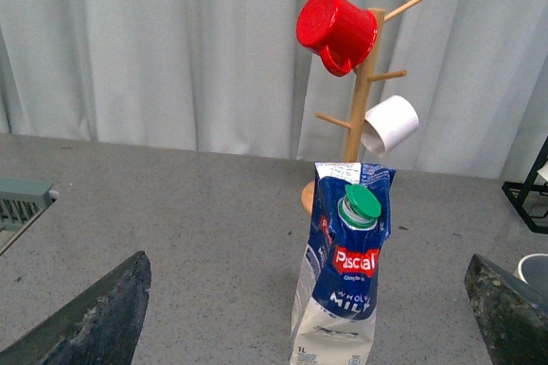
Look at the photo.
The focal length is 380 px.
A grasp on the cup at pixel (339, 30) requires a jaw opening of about 9.1 centimetres.
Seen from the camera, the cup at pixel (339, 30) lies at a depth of 41.0 centimetres.
